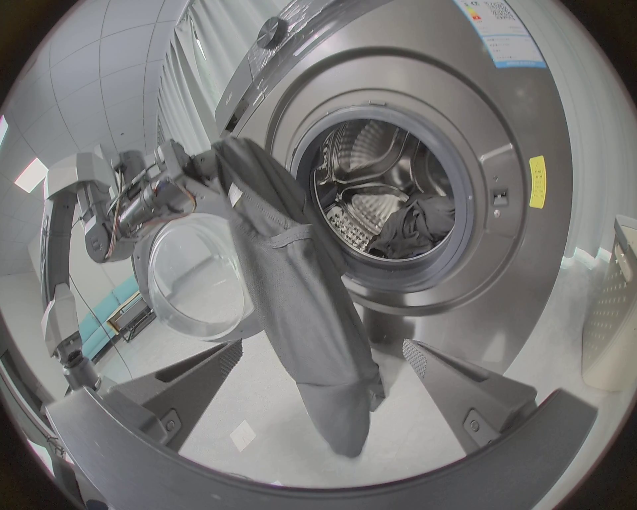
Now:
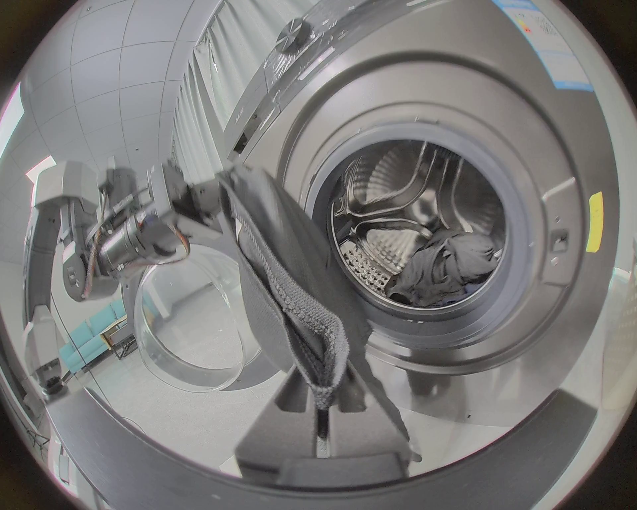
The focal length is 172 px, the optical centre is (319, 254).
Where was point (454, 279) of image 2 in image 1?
[422, 235]
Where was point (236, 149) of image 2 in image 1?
[227, 128]
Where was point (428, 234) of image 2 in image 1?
[405, 198]
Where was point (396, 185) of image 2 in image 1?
[378, 153]
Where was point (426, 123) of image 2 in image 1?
[377, 106]
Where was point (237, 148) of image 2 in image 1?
[228, 127]
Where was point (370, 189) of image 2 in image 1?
[355, 157]
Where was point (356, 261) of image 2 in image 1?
[342, 223]
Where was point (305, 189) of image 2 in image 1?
[289, 159]
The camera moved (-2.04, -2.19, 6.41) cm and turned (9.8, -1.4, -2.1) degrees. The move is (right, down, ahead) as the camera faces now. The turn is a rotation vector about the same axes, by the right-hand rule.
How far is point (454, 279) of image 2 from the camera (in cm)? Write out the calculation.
In image 1: (422, 235)
Lens distortion: too large to triangulate
Depth by eye ≈ 27.5 cm
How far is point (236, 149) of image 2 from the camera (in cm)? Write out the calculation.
In image 1: (227, 128)
Lens distortion: too large to triangulate
Depth by eye ≈ 31.5 cm
